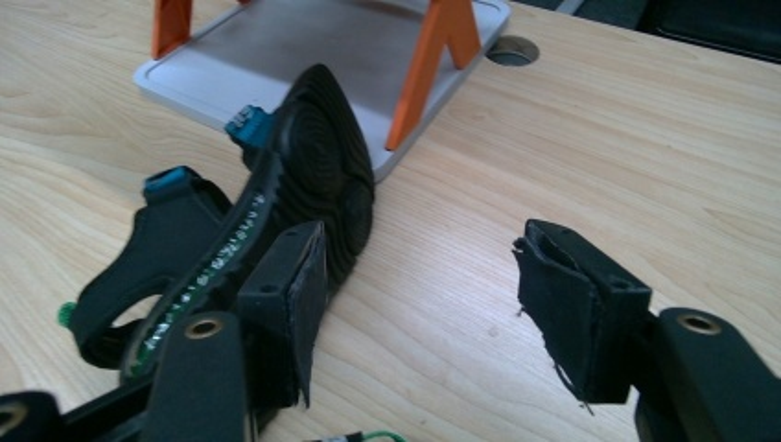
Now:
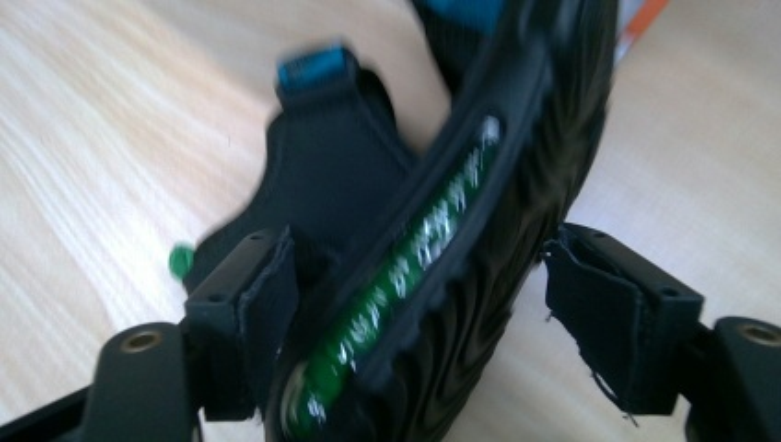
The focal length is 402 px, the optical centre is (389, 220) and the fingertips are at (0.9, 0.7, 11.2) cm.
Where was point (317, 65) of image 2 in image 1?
[168, 176]
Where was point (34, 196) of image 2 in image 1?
out of view
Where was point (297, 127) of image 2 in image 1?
[153, 211]
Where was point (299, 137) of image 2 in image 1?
[154, 216]
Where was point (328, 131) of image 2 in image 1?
[175, 210]
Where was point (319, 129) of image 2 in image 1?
[170, 210]
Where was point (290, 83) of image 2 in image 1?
[150, 186]
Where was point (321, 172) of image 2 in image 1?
[170, 233]
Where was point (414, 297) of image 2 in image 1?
[208, 283]
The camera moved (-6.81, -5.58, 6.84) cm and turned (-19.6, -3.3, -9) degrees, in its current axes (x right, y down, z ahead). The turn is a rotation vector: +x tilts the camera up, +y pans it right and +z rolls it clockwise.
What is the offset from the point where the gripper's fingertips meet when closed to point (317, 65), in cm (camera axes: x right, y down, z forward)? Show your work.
Match in image 1: (168, 176)
Lens distortion: small
With the camera's turn undone = (168, 176) rotated by (19.6, 3.3, 9) degrees = (195, -8)
Shift in x = 195 - 317 = -122 px
Pixels from centre = 195 - 389 = -194 px
Depth = (focal length · move right - pixels from centre · move ahead) / shift = (402 · (-6.81) - (-194) · 6.84) / (-122) = (-2737.62 - (-1326.96)) / (-122) = -1410.66 / (-122) = 11.6 cm
Right of the camera = (x - centre x) · depth / focal length = (317 - 389) · 11.6 / 402 = -2.1 cm
Down from the camera = (y - centre y) · depth / focal length = (65 - 220) · 11.6 / 402 = -4.5 cm
From the fingertips = (right, down, depth) - fingertips = (-2.1, -4.5, 11.6) - (0.9, 0.7, 11.2) = (-3.0, -5.2, 0.4) cm
Is that point where the fingertips would close? no
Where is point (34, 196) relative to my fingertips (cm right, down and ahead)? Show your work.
Match in image 1: out of view, so can't triangulate
Depth ≈ 16.5 cm
Right of the camera ≈ -14.8 cm
Down from the camera ≈ -1.0 cm
From the fingertips = (right, down, depth) - fingertips = (-14.8, -1.0, 16.5) - (0.9, 0.7, 11.2) = (-15.7, -1.7, 5.3) cm
Is that point where the fingertips would close? no
